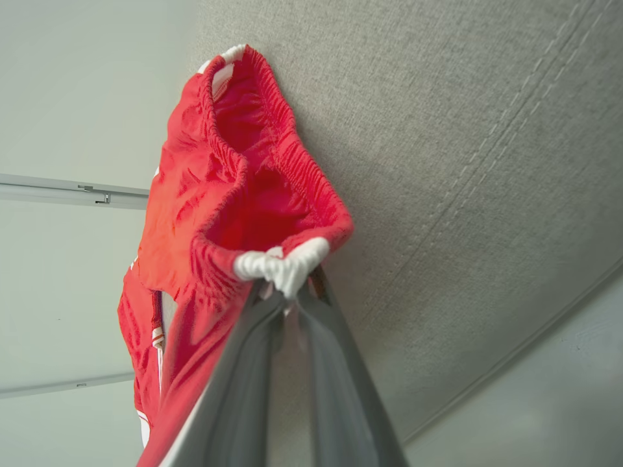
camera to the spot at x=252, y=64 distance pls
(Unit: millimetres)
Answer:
189
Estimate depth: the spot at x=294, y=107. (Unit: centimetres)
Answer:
18.1
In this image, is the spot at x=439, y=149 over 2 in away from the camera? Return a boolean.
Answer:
True
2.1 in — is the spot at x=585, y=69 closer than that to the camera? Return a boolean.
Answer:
False
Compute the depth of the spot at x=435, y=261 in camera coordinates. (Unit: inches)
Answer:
6.2
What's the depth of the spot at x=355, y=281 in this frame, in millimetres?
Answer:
183
